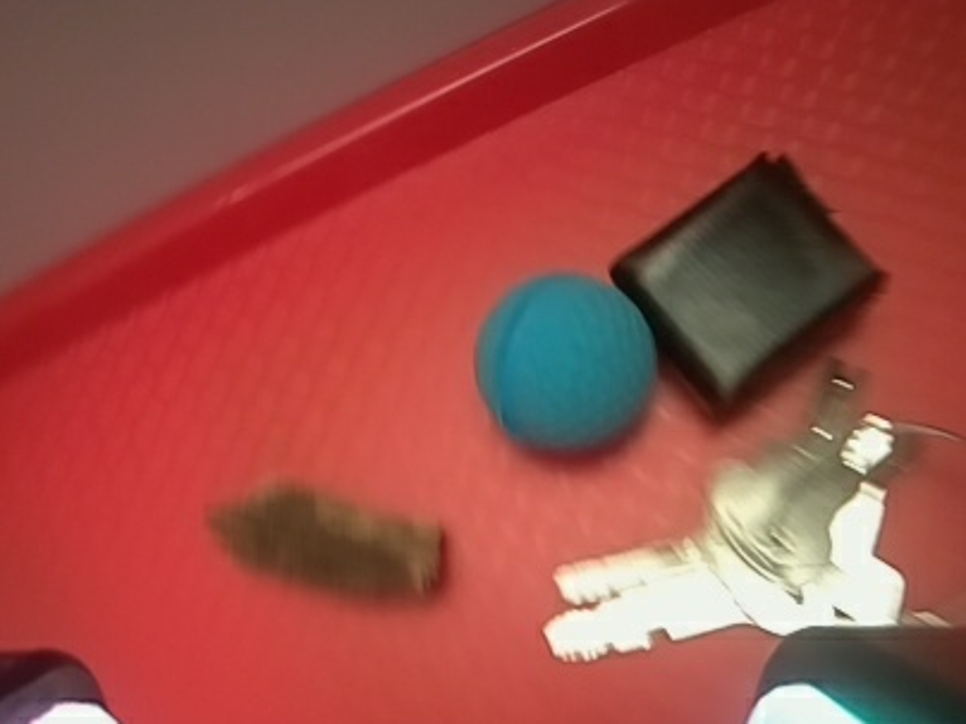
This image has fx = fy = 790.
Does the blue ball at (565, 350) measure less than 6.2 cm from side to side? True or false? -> True.
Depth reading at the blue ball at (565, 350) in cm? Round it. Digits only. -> 17
